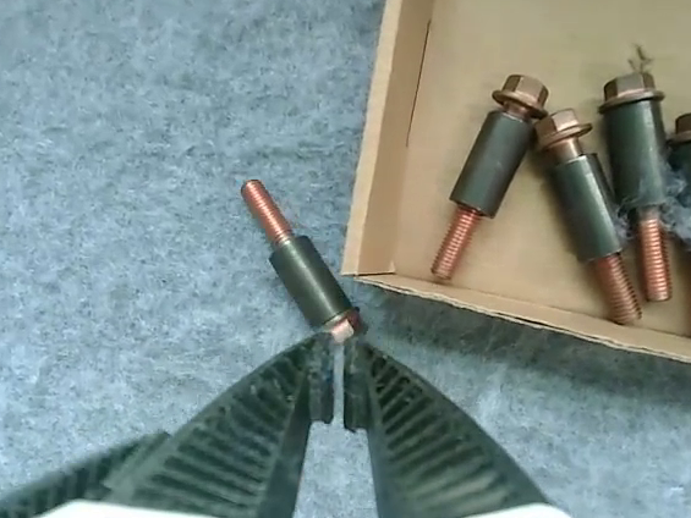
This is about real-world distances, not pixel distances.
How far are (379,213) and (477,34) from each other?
7.9 centimetres

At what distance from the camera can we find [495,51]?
202 mm

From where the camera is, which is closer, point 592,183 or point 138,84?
point 592,183

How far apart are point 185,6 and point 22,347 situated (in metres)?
0.170

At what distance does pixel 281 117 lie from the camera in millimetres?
228

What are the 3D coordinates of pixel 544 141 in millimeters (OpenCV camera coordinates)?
(68, -40, 185)

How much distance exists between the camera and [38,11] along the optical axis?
264mm

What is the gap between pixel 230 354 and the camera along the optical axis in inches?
9.16

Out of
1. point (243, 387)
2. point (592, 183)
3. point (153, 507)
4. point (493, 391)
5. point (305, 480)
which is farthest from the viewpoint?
point (305, 480)

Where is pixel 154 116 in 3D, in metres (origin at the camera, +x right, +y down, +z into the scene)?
(-0.083, -0.062, 0.245)

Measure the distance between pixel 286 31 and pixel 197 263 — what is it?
0.104 metres

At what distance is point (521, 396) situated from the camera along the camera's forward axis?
19.8cm

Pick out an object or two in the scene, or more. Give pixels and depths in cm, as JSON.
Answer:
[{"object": "cardboard box", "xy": [373, 187], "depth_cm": 17.9}]

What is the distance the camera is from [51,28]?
0.858ft

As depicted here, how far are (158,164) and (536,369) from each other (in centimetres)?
17.7

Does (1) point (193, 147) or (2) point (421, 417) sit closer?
(2) point (421, 417)

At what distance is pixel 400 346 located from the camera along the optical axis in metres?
0.212

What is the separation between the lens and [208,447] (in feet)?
0.296
